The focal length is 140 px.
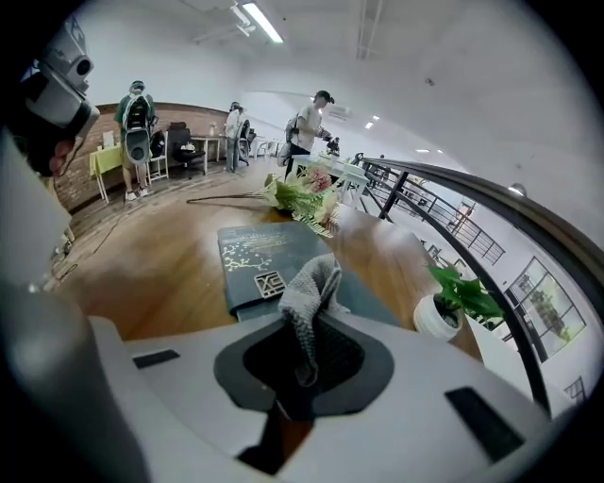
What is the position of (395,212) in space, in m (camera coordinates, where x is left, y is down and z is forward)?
(-2.539, -0.788, 3.603)

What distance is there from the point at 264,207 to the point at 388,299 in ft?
0.903

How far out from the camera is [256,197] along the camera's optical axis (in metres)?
0.283

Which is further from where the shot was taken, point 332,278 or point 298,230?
point 298,230

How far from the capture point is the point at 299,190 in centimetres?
28.9

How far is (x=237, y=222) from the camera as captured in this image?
0.738ft

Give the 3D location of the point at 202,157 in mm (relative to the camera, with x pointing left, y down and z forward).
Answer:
(2108, -1712, 2305)

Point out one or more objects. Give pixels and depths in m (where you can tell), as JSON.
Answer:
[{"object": "dark blue notebook", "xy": [262, 258], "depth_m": 0.156}, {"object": "small potted plant", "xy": [448, 306]}, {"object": "grey knitted cloth", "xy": [311, 289], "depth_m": 0.105}]

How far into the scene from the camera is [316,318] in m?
0.090

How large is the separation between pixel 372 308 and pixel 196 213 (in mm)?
300

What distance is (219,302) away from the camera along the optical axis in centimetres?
11.4

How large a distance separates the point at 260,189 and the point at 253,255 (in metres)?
0.269

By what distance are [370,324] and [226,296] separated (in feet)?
0.371

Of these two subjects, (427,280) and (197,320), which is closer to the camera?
(197,320)

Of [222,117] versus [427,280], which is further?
[222,117]

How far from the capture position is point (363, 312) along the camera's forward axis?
130 millimetres

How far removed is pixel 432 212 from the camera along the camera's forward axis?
11.266 ft

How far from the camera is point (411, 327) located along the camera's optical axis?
133mm
